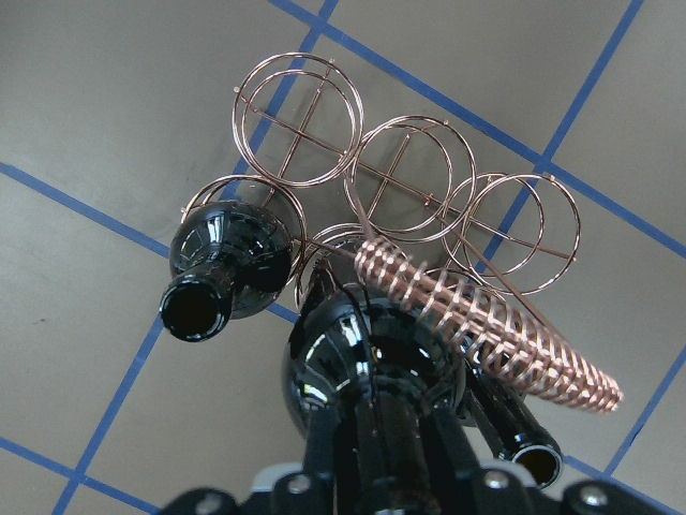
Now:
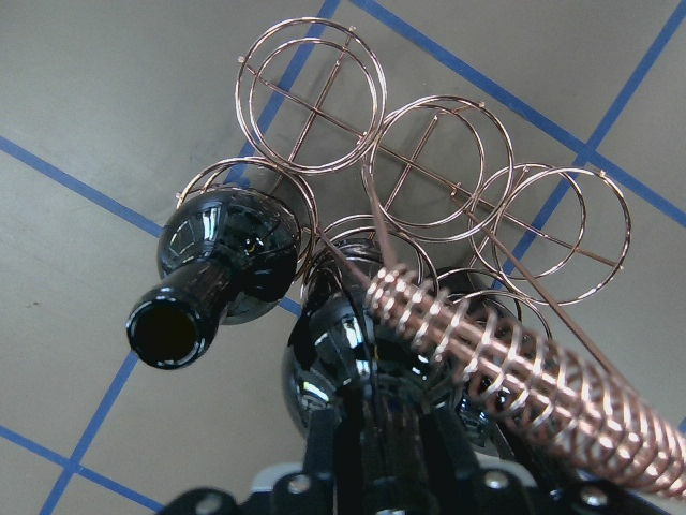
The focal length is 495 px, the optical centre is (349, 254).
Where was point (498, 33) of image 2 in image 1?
[459, 61]
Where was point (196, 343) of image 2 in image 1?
[218, 317]
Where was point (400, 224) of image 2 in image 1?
[380, 229]
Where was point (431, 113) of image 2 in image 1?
[403, 132]
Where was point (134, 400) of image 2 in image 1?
[137, 409]
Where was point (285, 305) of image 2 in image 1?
[280, 312]
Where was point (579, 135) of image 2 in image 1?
[535, 148]
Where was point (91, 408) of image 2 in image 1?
[96, 418]
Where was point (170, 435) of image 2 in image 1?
[172, 441]
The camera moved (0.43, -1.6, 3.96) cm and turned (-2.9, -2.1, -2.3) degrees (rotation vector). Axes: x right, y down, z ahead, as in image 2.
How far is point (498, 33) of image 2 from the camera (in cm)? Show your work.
In image 1: (459, 61)
Lens distortion: small
With the camera's turn undone = (459, 61) rotated by (2.9, 2.1, 2.3) degrees = (489, 35)
Shift in x = 489 − 498 = -9 px, too small to triangulate
Depth by eye ≈ 38.5 cm
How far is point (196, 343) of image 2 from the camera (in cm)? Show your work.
In image 1: (218, 317)
Lens distortion: small
With the camera's turn undone = (218, 317) rotated by (2.9, 2.1, 2.3) degrees = (236, 286)
Shift in y = 286 − 343 = -57 px
Pixels from centre = 286 − 254 = 32 px
Depth = (focal length × move down − pixels from centre × move ahead) / shift = (495 × (-1.6) − 32 × 3.96) / (-57) = (-792 − 126.72) / (-57) = -918.72 / (-57) = 16.1 cm
